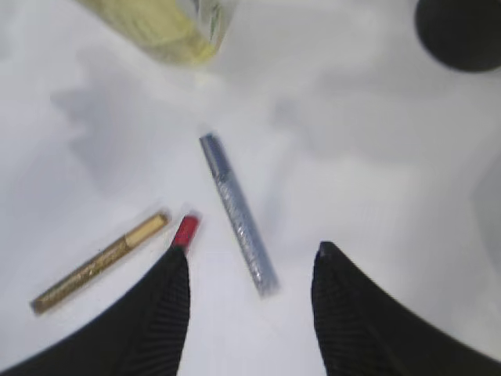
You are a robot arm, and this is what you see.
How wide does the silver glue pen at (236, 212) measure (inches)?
approx. 0.7 in

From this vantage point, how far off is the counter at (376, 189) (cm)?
approx. 28.3 cm

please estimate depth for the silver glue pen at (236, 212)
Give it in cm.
approx. 28.5 cm

